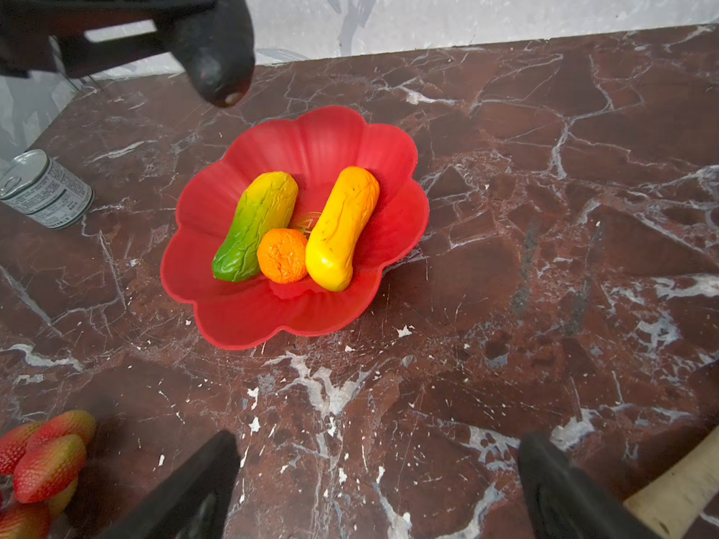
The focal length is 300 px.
Please say which is farther from the gripper's fingertips: the blue toy shovel near <701, 468> or the fruit bowl near <312, 147>.
Answer: the fruit bowl
The orange ball near <282, 245> is fixed in place. Closer to the camera or farther from it: which way does the blue toy shovel near <701, 468> have to go to reach it?
Answer: farther
Could you check if the orange ball near <282, 245> is to the left or right of the blue toy shovel near <701, 468> in this image?
Answer: left
For the fruit bowl near <312, 147> to reach the orange ball near <282, 245>, which vertical direction in the image does it need to move?
Answer: down
